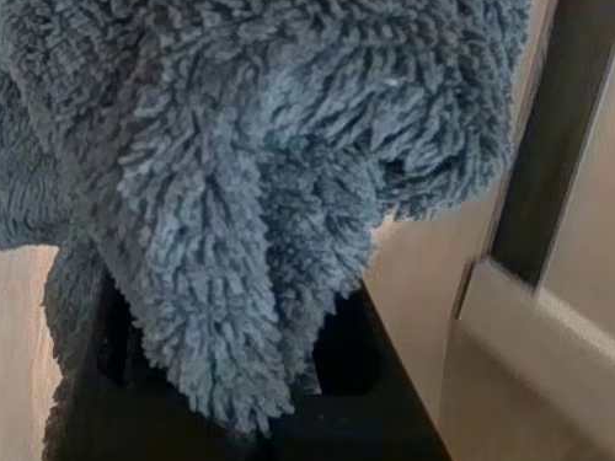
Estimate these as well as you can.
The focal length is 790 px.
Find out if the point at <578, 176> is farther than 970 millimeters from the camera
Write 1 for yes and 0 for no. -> 0
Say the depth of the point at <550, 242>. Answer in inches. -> The camera is 26.7 inches from the point at <550, 242>.
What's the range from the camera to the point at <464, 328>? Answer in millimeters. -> 750 millimeters or so.
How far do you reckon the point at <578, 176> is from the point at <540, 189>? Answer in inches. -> Just about 1.3 inches.
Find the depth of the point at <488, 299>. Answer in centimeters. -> I'd estimate 71.4 centimeters.
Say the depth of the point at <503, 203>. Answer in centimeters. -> 69.5 centimeters.
